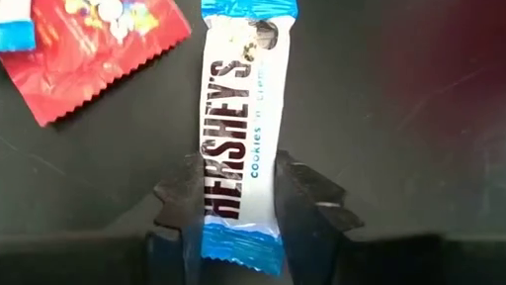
Sweeping your eyes across this photo in one direction, from which side, left or right, should you start so that the blue-and-white candy bar at pixel [244, 110] is seen before the red packet at pixel [90, 21]?
right
Is the list [the blue-and-white candy bar at pixel [244, 110], the red packet at pixel [90, 21]] already sorted by image x from largest to smallest, with x growing rightward?
yes
